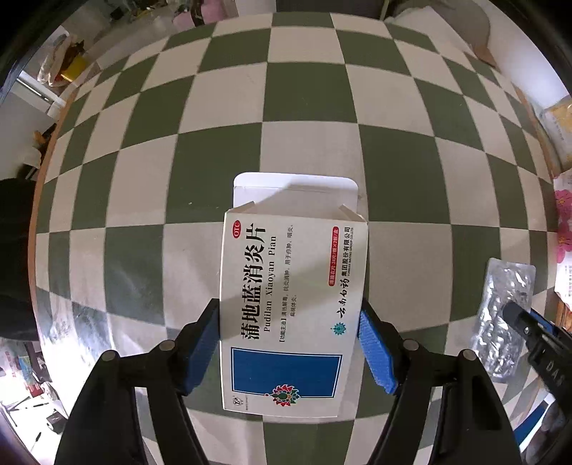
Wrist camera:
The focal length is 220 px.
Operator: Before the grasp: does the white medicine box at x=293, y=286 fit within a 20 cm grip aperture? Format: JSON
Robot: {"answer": true}
